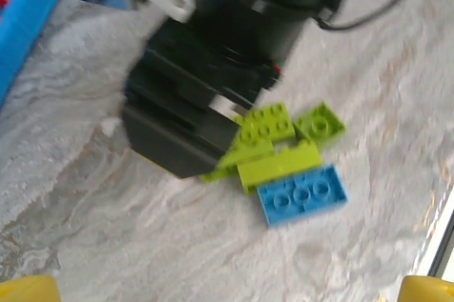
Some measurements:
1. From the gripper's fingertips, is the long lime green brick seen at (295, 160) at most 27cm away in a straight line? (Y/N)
Y
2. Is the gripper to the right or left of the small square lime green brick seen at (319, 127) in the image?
left
